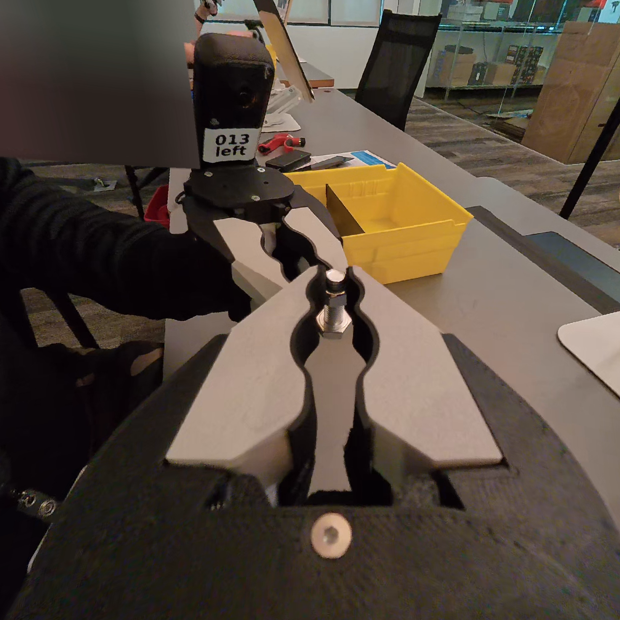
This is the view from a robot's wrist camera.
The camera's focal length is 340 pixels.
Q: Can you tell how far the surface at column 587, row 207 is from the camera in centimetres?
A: The surface at column 587, row 207 sits about 220.0 centimeters away.
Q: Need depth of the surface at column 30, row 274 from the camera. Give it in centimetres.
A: It's about 34.1 centimeters away.
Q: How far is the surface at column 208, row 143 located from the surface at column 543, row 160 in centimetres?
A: Straight line: 364.6 centimeters.
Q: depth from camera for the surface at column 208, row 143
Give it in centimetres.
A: Roughly 23.5 centimeters.
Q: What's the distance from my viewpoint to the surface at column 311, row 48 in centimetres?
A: Looks like 436.1 centimeters.
